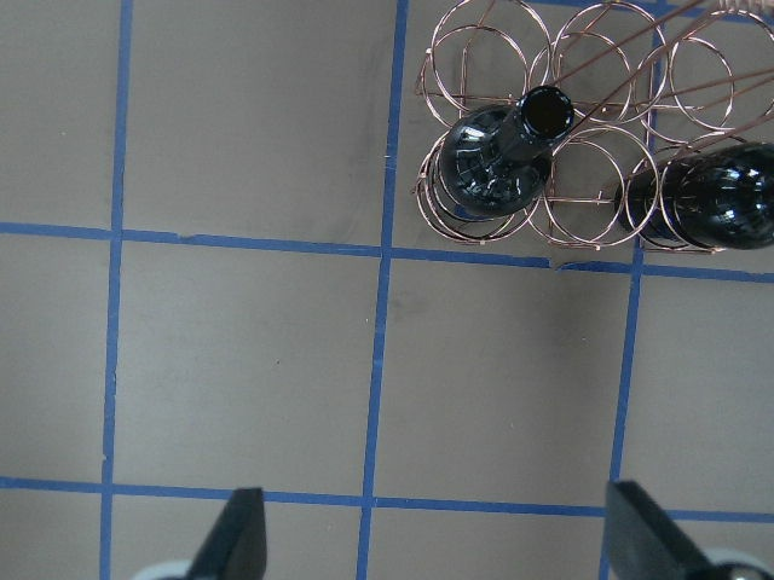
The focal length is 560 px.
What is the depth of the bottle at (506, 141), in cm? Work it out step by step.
Real size ≈ 6.4 cm
Endpoints: (493, 106), (529, 202)
Size in the image = √((529 - 493)² + (202 - 106)²) = 103 px
Distance = focal length · real size / size in the image = 560 · 6.4 / 103 = 34.8 cm
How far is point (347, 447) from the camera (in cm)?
53.2
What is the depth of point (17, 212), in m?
0.500
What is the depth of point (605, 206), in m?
0.522
